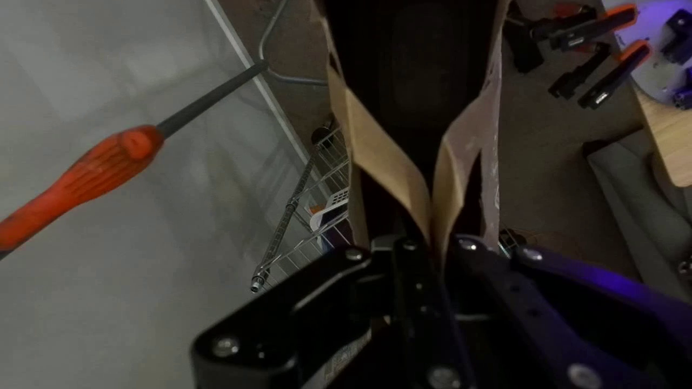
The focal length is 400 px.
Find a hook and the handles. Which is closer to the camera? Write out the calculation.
Hook: pixel (102, 173), depth ≈ 21.6 cm
Handles: pixel (432, 210), depth ≈ 14.0 cm
Comparison: 14.0 < 21.6
Closer: handles
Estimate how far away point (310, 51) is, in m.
1.476
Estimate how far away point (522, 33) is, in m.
1.359
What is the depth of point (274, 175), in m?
1.303
